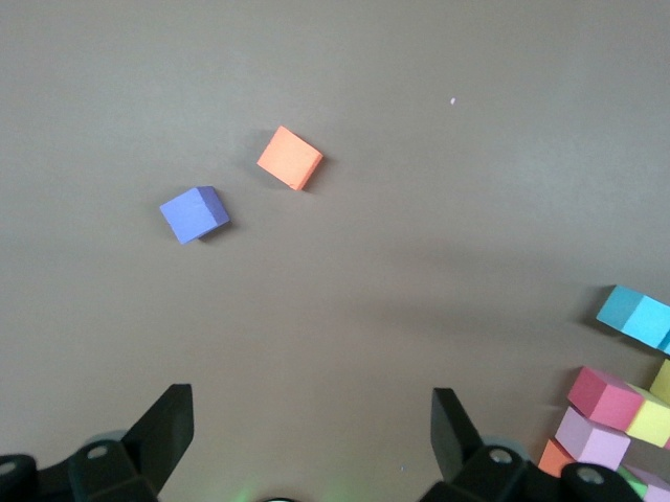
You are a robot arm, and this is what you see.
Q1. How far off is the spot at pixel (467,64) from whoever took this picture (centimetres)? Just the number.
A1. 56.3

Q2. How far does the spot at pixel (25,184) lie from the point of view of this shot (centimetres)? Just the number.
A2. 60.5

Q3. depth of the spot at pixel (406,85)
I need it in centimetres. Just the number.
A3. 56.9

